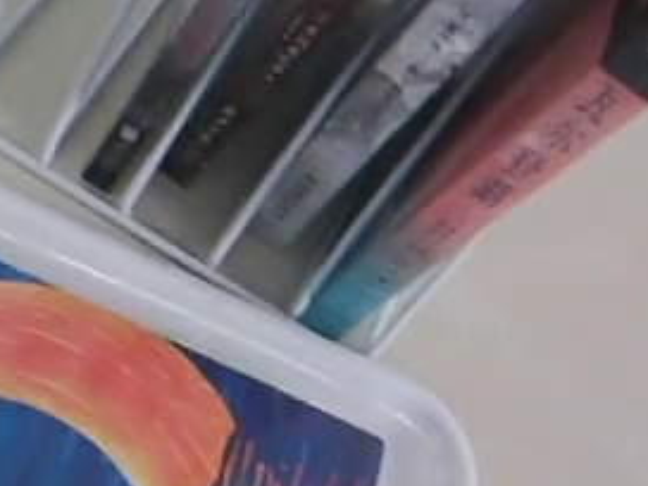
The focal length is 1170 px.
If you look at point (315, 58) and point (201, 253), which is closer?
point (315, 58)

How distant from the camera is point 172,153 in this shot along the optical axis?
1.262ft

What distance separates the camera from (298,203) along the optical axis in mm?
379

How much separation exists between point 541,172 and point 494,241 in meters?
0.145

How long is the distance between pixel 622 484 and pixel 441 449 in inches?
3.01

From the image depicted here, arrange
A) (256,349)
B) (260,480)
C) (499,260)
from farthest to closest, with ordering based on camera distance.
(499,260) → (256,349) → (260,480)

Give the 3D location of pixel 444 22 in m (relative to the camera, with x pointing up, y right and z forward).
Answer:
(0.057, 0.031, 0.310)

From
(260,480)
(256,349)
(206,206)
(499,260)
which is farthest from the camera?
(499,260)

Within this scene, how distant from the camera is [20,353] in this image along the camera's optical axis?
12.75 inches

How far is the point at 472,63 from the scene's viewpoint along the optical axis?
330 mm

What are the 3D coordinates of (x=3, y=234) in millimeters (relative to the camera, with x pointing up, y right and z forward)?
(2, -95, 345)

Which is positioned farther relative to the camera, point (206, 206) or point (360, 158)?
point (206, 206)

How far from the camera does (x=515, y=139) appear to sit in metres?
0.299

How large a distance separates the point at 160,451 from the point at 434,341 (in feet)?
0.398

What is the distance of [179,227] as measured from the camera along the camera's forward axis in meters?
0.387

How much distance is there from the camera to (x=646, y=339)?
457mm

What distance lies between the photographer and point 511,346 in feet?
1.390

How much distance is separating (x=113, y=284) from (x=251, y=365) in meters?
0.049

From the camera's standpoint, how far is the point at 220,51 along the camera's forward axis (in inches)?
13.46

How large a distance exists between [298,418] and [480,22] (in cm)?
12.8

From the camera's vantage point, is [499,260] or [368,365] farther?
[499,260]

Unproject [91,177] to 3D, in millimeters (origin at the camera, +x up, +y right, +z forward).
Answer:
(21, -75, 377)

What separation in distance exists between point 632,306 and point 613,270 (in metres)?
0.016
